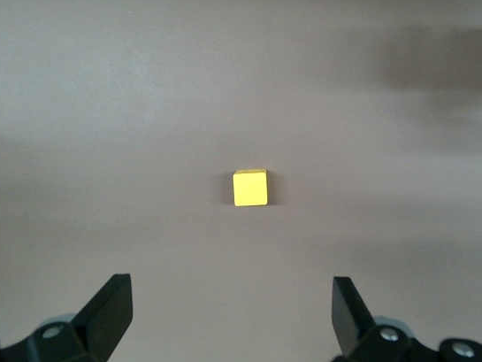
remaining fingertip advance to the yellow block (meters) ... 0.355
the yellow block lateral offset from jaws (meters; use signs: + is right) ... 0.003
